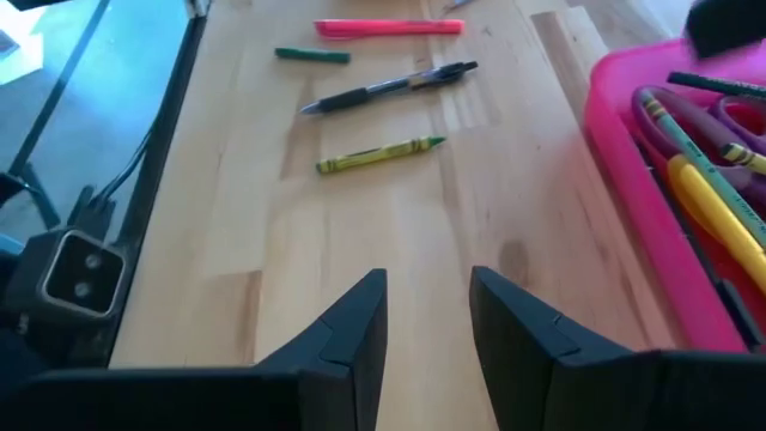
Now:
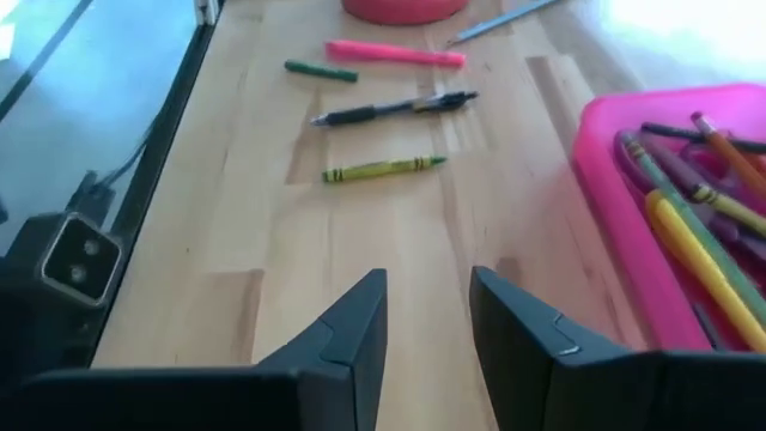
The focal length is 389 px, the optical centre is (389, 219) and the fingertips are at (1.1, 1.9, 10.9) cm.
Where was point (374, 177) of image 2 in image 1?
[370, 164]
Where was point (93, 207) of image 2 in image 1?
[94, 221]
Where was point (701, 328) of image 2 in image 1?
[732, 310]
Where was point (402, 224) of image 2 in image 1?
[400, 213]
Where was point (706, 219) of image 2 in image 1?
[740, 184]
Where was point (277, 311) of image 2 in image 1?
[276, 312]
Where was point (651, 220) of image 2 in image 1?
[675, 190]
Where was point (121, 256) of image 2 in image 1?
[126, 267]
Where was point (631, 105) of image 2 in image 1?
[649, 59]
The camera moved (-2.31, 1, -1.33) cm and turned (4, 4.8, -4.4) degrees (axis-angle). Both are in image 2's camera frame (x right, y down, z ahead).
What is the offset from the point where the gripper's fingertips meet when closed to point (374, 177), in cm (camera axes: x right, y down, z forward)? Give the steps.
Match in image 1: (370, 164)
Lens distortion: small
With the camera's turn undone = (370, 164) rotated by (-4, -4.8, 4.4) degrees = (341, 189)
Disparity in x = 341 - 374 = -33 px
Pixels from centre = 341 - 389 = -48 px
Depth = (focal length * move right - pixels from centre * move ahead) / disparity = (389 * (-2.31) - (-48) * (-1.33)) / (-33) = (-898.59 - 63.84) / (-33) = -962.43 / (-33) = 29.2 cm
Right of the camera = (x - centre x) * depth / focal length = (374 - 389) * 29.2 / 389 = -1.1 cm
Down from the camera = (y - centre y) * depth / focal length = (177 - 219) * 29.2 / 389 = -3.2 cm
From the fingertips = (right, down, depth) - fingertips = (-1.1, -3.2, 29.2) - (1.1, 1.9, 10.9) = (-2.2, -5.1, 18.3) cm
If I closed now, would that point be between the fingertips? no
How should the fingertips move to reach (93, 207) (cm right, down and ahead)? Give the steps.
Match in image 1: (94, 221)
Lens distortion: small
With the camera's turn undone = (94, 221) rotated by (-4, -4.8, 4.4) degrees = (39, 224)
Disparity in x = 39 - 93 = -54 px
Pixels from centre = 39 - 389 = -350 px
Depth = (focal length * move right - pixels from centre * move ahead) / disparity = (389 * (-2.31) - (-350) * (-1.33)) / (-54) = (-898.59 - 465.5) / (-54) = -1364.09 / (-54) = 25.3 cm
Right of the camera ~ -19.5 cm
Down from the camera ~ -0.8 cm
From the fingertips = (right, down, depth) - fingertips = (-19.5, -0.8, 25.3) - (1.1, 1.9, 10.9) = (-20.6, -2.7, 14.4) cm
If I closed now, would that point be between the fingertips? no
